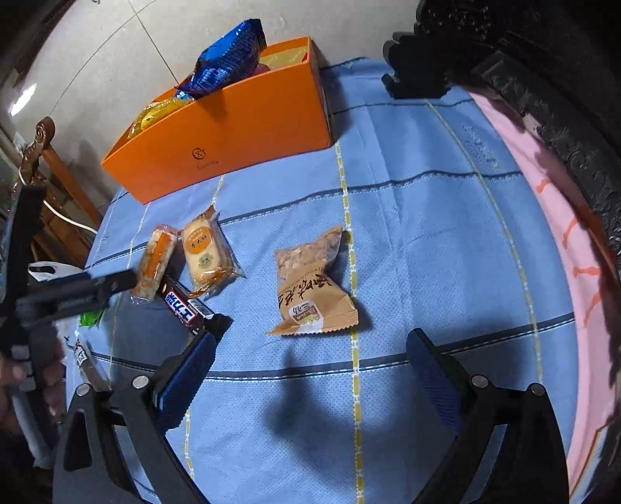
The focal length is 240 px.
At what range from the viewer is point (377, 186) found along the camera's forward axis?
0.219m

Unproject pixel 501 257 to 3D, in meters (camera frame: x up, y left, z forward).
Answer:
(0.005, -0.161, 0.157)

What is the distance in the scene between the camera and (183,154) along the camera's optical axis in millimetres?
250

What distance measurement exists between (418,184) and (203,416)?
29.1cm

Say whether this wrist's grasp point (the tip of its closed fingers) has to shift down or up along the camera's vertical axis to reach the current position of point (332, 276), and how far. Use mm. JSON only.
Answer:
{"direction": "up", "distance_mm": 26}

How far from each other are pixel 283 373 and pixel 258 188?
197mm

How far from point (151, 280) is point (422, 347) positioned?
234 mm

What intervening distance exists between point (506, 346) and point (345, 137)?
0.276m

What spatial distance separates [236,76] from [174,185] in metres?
0.188

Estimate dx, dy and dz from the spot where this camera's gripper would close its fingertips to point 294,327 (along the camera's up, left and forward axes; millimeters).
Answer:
(-6, 12, 25)

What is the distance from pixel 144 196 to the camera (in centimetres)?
30.9

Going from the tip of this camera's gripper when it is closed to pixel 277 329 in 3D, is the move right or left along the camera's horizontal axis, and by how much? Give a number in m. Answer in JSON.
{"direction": "left", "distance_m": 0.025}

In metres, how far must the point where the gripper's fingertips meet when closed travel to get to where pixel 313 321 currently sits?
0.021

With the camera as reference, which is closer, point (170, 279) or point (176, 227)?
point (170, 279)

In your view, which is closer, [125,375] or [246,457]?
[246,457]

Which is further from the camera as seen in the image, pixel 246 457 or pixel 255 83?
pixel 255 83

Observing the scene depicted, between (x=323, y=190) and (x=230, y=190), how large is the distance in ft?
0.391

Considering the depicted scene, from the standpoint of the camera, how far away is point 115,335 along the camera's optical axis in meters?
0.224

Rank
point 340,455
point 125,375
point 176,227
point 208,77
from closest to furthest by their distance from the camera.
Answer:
point 340,455, point 208,77, point 125,375, point 176,227

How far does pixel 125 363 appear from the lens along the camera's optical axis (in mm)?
202

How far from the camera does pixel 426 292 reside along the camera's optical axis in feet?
0.538

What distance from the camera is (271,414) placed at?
0.499 ft

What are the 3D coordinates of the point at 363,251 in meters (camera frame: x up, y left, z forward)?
(0.009, -0.042, 0.192)

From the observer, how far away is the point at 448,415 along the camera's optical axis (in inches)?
2.47

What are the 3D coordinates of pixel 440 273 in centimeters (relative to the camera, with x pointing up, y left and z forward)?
(-0.8, -10.0, 16.7)

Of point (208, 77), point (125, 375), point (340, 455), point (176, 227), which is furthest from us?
point (176, 227)

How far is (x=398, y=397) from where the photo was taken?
0.451 feet
